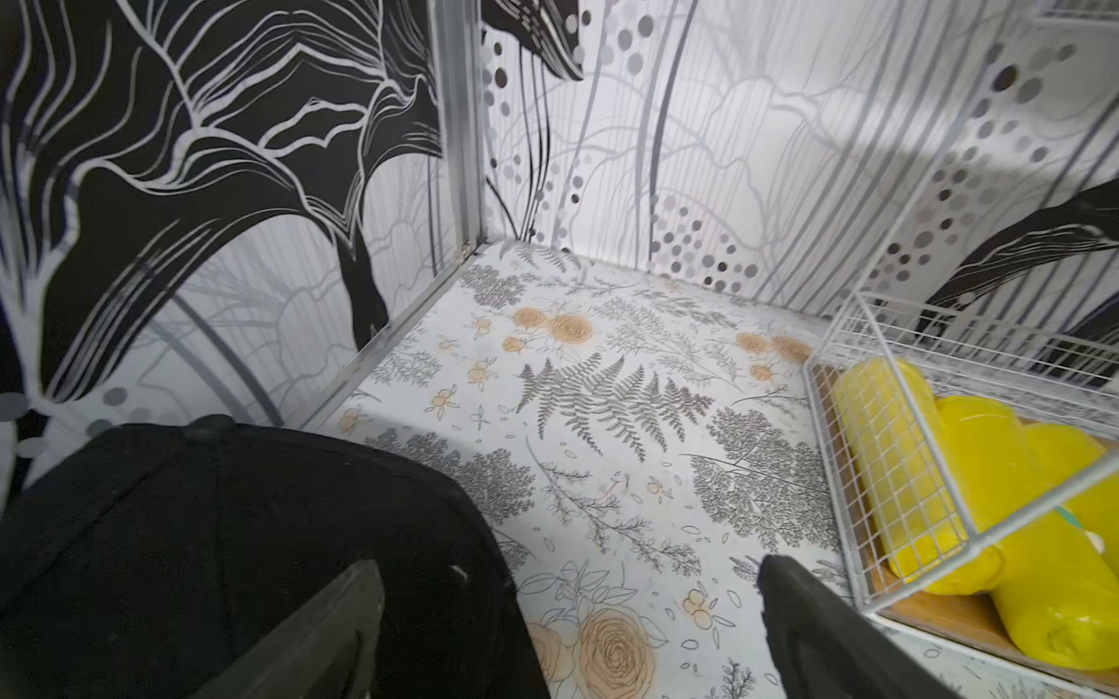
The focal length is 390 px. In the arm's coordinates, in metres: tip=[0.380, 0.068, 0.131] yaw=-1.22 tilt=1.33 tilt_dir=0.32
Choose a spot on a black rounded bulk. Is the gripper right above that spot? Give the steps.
Black rounded bulk: pixel (213, 544)
Where the gripper would land: (534, 697)
Gap right in the picture: about -0.106 m
Gap up in the picture: about 0.015 m
Picture right, in the arm's axes = (cos(yaw), sin(yaw)) = (cos(-1.22), sin(-1.22)) = (0.344, -0.939)
Picture up, in the arm's axes = (-sin(yaw), cos(yaw)) = (0.939, 0.344)
Move = gap right * picture right + gap up * picture up = -0.106 * (0.344, -0.939) + 0.015 * (0.939, 0.344) = (-0.022, 0.105) m
Goal = tip + move = (0.380, 0.068) + (-0.022, 0.105) = (0.358, 0.173) m
Distance to move = sqrt((-0.022)^2 + 0.105^2) = 0.107 m
Lined up (within 0.02 m)? 0.107 >= 0.02, so no
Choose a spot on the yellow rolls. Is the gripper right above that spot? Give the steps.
Yellow rolls: pixel (981, 472)
Where the gripper would land: (534, 697)
Gap right in the picture: about 0.262 m
Gap up in the picture: about 0.096 m
Picture right, in the arm's axes = (cos(yaw), sin(yaw)) = (cos(-1.22), sin(-1.22)) = (0.344, -0.939)
Picture up, in the arm's axes = (-sin(yaw), cos(yaw)) = (0.939, 0.344)
Move = gap right * picture right + gap up * picture up = 0.262 * (0.344, -0.939) + 0.096 * (0.939, 0.344) = (0.180, -0.213) m
Goal = tip + move = (0.380, 0.068) + (0.180, -0.213) = (0.560, -0.145) m
Distance to move = sqrt(0.180^2 + (-0.213)^2) = 0.279 m
Lined up (within 0.02 m)? 0.279 >= 0.02, so no
